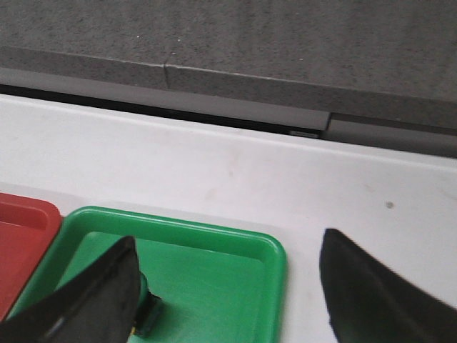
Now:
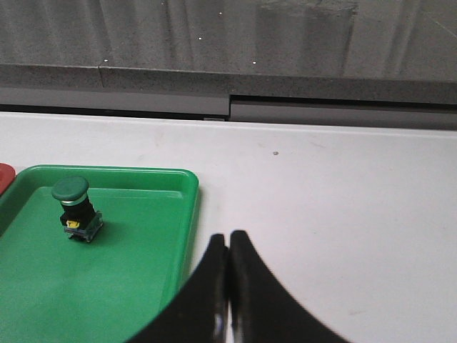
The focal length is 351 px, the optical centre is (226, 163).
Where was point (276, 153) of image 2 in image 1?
[391, 205]
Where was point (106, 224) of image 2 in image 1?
[165, 306]
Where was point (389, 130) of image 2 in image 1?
out of view
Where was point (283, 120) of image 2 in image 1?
[400, 146]
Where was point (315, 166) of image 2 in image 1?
[449, 236]
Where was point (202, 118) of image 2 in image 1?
[289, 132]
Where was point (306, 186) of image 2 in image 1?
[437, 275]
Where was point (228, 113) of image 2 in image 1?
[324, 129]
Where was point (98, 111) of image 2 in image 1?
[161, 111]
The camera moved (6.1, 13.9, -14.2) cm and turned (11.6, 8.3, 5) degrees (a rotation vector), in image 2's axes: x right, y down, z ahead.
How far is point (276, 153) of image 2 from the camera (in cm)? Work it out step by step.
In image 1: (391, 205)
Lens distortion: small
With the camera's turn undone = (391, 205) rotated by (-11.6, -8.3, -5) degrees = (344, 263)
Shift in y = 263 - 153 = 110 px
Pixels from centre = 263 - 163 = 100 px
Depth = (focal length * move down - pixels from centre * move ahead) / shift = (351 * 13.9 - 100 * (-14.2)) / 110 = (4878.9 - (-1420)) / 110 = 6298.9 / 110 = 57.3 cm
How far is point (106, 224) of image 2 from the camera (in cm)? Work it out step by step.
In image 1: (165, 306)
Lens distortion: small
With the camera's turn undone = (165, 306) rotated by (-11.6, -8.3, -5) degrees = (118, 413)
Shift in y = 413 - 224 = 189 px
Pixels from centre = 413 - 163 = 250 px
Depth = (focal length * move down - pixels from centre * move ahead) / shift = (351 * 13.9 - 250 * (-14.2)) / 189 = (4878.9 - (-3550)) / 189 = 8428.9 / 189 = 44.6 cm
